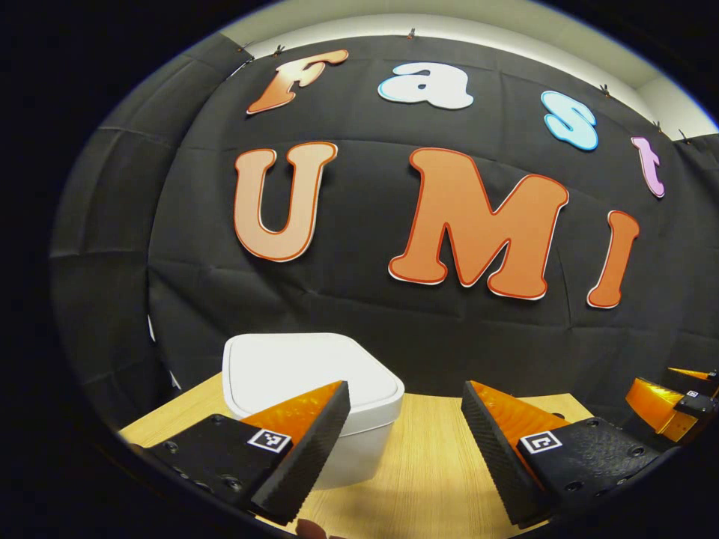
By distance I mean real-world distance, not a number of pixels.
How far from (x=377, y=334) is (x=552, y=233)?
1.592ft

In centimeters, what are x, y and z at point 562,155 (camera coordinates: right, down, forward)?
(45.4, -31.9, 34.6)

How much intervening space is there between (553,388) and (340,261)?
780mm

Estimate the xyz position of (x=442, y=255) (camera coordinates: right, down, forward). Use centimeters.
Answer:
(17.0, -3.3, 47.2)

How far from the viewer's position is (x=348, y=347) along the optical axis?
0.387 meters

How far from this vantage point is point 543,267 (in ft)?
1.334

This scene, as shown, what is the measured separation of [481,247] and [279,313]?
548 millimetres

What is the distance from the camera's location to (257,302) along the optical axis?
2.119 feet

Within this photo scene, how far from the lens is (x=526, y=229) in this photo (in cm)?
40.0

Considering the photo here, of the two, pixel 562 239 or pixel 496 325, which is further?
pixel 496 325

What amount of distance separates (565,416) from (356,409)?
2.424ft

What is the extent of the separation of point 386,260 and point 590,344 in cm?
64.6

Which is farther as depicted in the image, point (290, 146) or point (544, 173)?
point (290, 146)

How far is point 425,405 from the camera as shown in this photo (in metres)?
0.571

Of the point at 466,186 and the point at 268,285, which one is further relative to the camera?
the point at 268,285

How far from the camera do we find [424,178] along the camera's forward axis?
0.443 m

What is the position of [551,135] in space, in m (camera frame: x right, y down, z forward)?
(0.434, -0.381, 0.347)

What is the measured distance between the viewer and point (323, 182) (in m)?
0.511

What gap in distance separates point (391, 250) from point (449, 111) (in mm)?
405

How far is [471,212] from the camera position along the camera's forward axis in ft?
1.408

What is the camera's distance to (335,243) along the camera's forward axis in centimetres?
53.2
